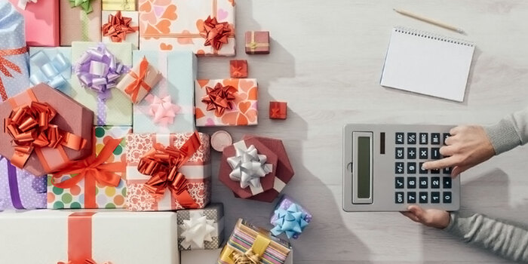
The calculator at x=395, y=167 and the wrapped present at x=168, y=171 are 1.7ft apart.
The teal gift box at x=167, y=93 and the orange ribbon bow at x=36, y=131 are 1.0ft apart.
The polka dot gift box at x=89, y=181 and the spiral notebook at x=428, y=63 are 2.9ft apart.
Edge to edge, the wrapped present at x=168, y=171 spans 0.6ft.
The spiral notebook appears at a camera distance of 5.9ft.
To fit around the calculator, the fingers should spread 0.7ft.
A ruler laid along the teal gift box at x=167, y=93 would read about 0.6ft.
